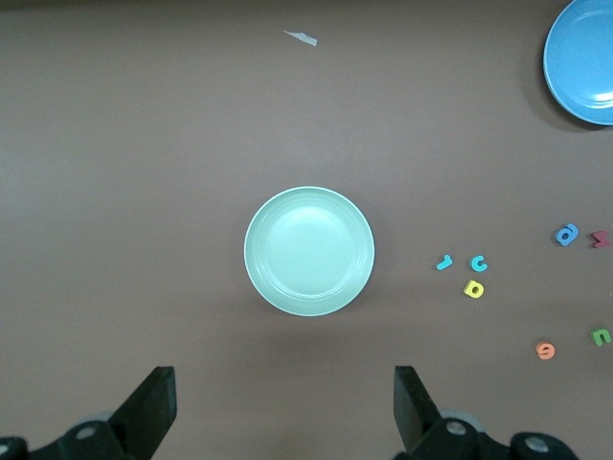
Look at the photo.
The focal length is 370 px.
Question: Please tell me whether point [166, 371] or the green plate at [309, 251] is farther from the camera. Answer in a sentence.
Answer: That's the green plate at [309, 251].

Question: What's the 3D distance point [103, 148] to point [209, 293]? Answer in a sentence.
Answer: It's about 0.286 m.

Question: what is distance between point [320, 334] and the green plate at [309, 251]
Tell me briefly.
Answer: Around 0.136 m, point to point.

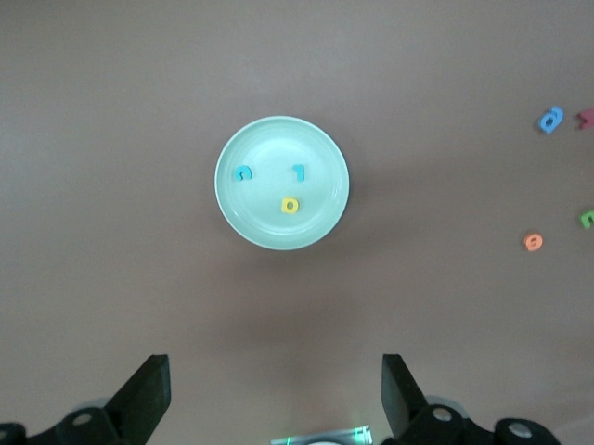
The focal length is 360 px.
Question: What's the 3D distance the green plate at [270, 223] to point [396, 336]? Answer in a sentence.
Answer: It's about 0.293 m.

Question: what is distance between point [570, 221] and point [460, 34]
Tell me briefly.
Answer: Around 0.332 m, point to point.

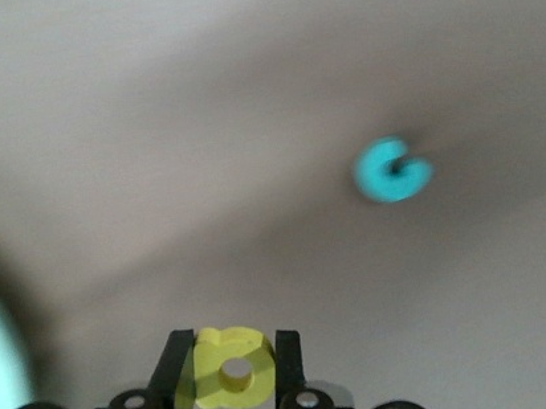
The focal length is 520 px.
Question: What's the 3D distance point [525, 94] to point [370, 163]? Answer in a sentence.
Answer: It's about 0.065 m.

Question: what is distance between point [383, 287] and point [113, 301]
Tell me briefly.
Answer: Around 0.119 m, point to point.

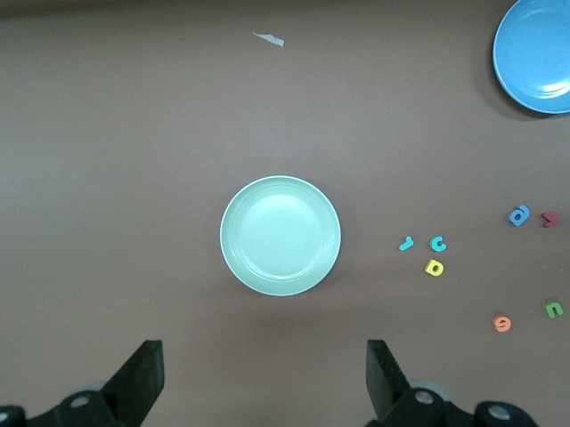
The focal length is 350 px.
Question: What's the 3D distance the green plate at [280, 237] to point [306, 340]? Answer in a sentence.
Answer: It's about 0.186 m.

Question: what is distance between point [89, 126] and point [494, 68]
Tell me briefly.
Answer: Around 0.685 m, point to point.

